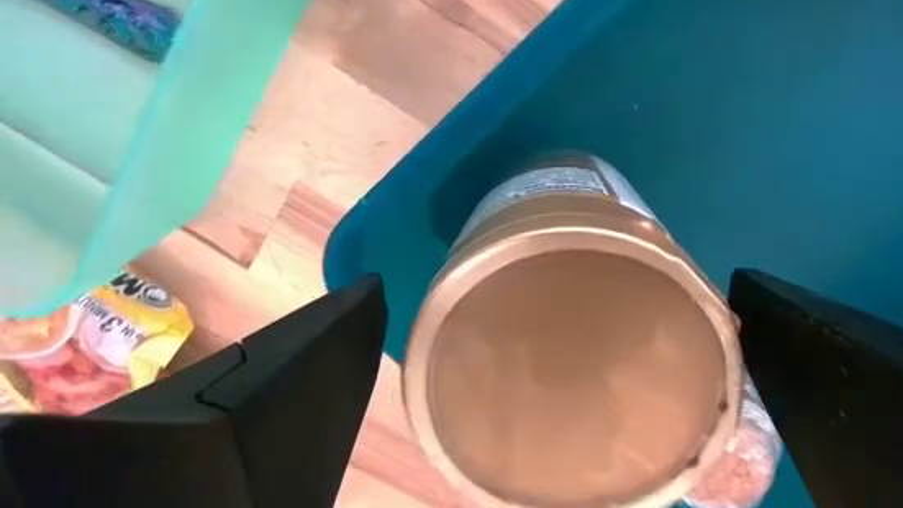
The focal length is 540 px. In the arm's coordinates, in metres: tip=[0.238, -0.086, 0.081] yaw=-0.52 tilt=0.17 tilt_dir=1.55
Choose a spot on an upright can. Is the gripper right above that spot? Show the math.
Upright can: pixel (564, 361)
Going straight down, the gripper lands at: (572, 299)
Offset right in the picture ≈ -0.002 m
Offset up in the picture ≈ -0.003 m
Picture right, in the arm's axes = (cos(yaw), sin(yaw)) = (cos(-0.52), sin(-0.52)) = (0.868, -0.497)
Picture up, in the arm's axes = (-sin(yaw), cos(yaw)) = (0.497, 0.868)
Move = offset right × picture right + offset up × picture up = -0.002 × (0.868, -0.497) + (-0.003) × (0.497, 0.868) = (-0.003, -0.002) m
Target = tip + move = (0.238, -0.086) + (-0.003, -0.002) = (0.235, -0.088) m
Distance to move = √((-0.003)² + (-0.002)²) = 0.004 m
Lined up (within 0.02 m)? 0.004 < 0.02, so yes
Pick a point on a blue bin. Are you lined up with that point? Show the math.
Blue bin: pixel (853, 99)
Going straight down, the gripper lands at: (572, 299)
Offset right in the picture ≈ 0.097 m
Offset up in the picture ≈ 0.040 m
Picture right, in the arm's axes = (cos(yaw), sin(yaw)) = (cos(-0.52), sin(-0.52)) = (0.868, -0.497)
Picture up, in the arm's axes = (-sin(yaw), cos(yaw)) = (0.497, 0.868)
Move = offset right × picture right + offset up × picture up = 0.097 × (0.868, -0.497) + 0.040 × (0.497, 0.868) = (0.104, -0.013) m
Target = tip + move = (0.238, -0.086) + (0.104, -0.013) = (0.342, -0.099) m
Distance to move = √(0.104² + (-0.013)²) = 0.105 m
Lined up (within 0.02 m)? 0.105 ≥ 0.02, so no
